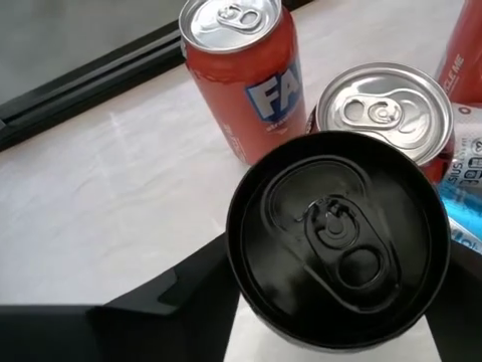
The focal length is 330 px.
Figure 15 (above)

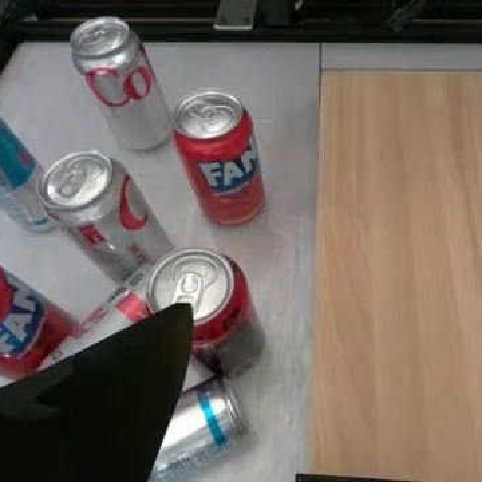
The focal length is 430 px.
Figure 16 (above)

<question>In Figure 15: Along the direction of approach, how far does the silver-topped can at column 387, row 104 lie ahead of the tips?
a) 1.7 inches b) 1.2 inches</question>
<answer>a)</answer>
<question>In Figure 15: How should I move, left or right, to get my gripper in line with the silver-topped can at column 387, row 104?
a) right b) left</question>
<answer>a)</answer>
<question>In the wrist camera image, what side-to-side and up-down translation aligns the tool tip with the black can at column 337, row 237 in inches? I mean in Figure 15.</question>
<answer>0.1 inches right / 0.5 inches up.</answer>
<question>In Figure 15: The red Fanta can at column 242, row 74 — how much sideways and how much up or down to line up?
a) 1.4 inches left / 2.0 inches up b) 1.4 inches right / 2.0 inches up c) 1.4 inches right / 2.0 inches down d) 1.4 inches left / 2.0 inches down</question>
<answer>a)</answer>
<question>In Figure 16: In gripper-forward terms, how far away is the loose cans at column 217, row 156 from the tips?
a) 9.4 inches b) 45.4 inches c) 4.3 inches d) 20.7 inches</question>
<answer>a)</answer>
